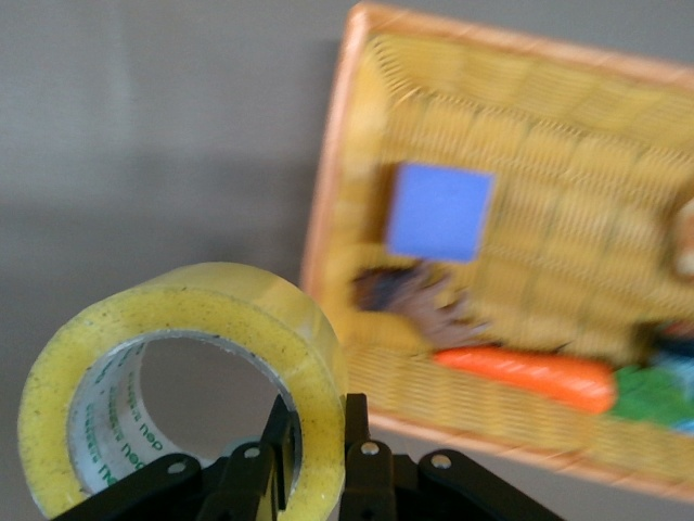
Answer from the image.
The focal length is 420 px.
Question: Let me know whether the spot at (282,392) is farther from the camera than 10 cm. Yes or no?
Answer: Yes

